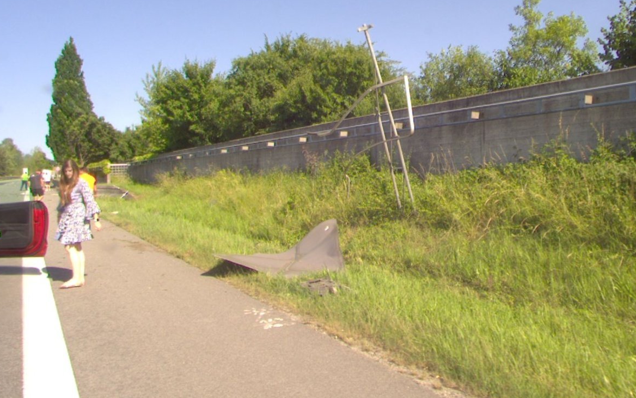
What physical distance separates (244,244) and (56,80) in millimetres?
55170

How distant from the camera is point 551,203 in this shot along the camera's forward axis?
7464mm

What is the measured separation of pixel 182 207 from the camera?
21348 millimetres

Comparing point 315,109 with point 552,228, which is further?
point 315,109

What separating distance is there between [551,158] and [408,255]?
2.97 meters

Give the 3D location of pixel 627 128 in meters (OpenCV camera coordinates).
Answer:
(4.65, -1.01, 7.56)

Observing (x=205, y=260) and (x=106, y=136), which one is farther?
(x=106, y=136)

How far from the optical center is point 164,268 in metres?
9.03

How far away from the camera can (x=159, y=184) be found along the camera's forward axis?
32936 millimetres

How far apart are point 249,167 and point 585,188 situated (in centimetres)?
1563

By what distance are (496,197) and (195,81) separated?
80.4 feet

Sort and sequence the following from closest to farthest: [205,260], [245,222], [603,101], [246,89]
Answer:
1. [603,101]
2. [205,260]
3. [245,222]
4. [246,89]

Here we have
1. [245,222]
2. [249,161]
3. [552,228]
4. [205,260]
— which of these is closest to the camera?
[552,228]

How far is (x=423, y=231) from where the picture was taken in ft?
30.5

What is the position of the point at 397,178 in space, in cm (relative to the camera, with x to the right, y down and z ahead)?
(176, -43, 1163)

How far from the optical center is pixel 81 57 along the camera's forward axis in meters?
60.1

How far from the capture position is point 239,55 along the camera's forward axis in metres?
23.4

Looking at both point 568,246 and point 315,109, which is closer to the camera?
point 568,246

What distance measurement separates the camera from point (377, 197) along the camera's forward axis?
452 inches

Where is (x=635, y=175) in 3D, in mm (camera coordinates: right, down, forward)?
(4199, -286, 6654)

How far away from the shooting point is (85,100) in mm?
59787

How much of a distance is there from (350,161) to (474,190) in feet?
14.7

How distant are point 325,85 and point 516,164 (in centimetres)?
997
